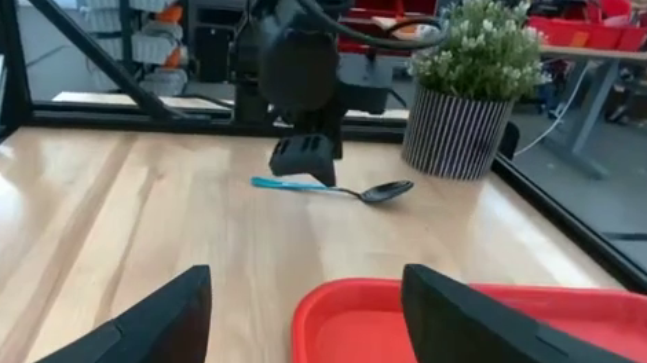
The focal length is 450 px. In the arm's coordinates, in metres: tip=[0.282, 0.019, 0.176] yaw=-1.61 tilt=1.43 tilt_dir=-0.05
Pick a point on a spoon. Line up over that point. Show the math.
Spoon: pixel (380, 194)
Spot straight below the gripper: below the picture
Error right in the picture ≈ 0.137 m
Error up in the picture ≈ 0.376 m
Picture right, in the arm's axes = (cos(yaw), sin(yaw)) = (cos(-1.61), sin(-1.61)) = (-0.039, -0.999)
Picture up, in the arm's axes = (-sin(yaw), cos(yaw)) = (0.999, -0.039)
Move = error right × picture right + error up × picture up = 0.137 × (-0.039, -0.999) + 0.376 × (0.999, -0.039) = (0.370, -0.152) m
Target = tip + move = (0.282, 0.019) + (0.370, -0.152) = (0.652, -0.133) m
Distance to move = √(0.370² + (-0.152)²) = 0.400 m
Lined up before the move (within 0.02 m)? 0.400 ≥ 0.02, so no
